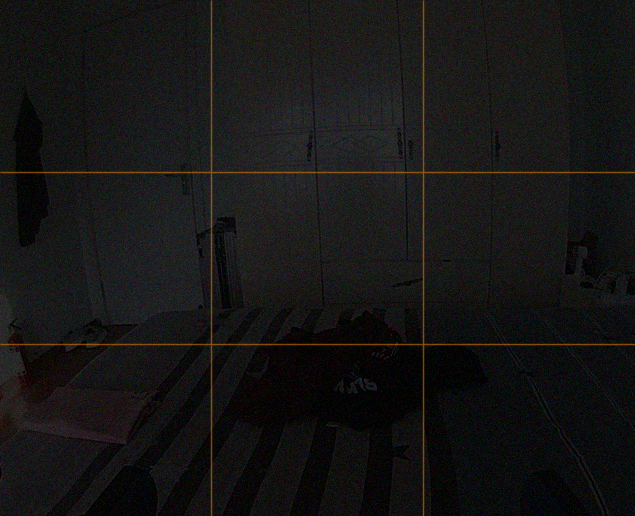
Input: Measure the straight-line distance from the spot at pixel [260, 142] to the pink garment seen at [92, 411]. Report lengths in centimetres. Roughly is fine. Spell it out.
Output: One hundred forty-five centimetres.
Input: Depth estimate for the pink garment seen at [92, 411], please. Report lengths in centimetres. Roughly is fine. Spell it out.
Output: Eighty-two centimetres.
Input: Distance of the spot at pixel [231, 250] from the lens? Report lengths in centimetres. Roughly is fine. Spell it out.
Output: Two hundred twenty centimetres.
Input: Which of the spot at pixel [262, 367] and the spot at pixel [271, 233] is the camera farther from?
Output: The spot at pixel [271, 233].
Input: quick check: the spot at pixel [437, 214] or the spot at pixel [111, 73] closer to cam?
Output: The spot at pixel [437, 214].
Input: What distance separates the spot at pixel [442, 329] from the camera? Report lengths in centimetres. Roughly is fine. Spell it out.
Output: One hundred twenty-four centimetres.
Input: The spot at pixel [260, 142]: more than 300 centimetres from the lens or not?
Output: No.
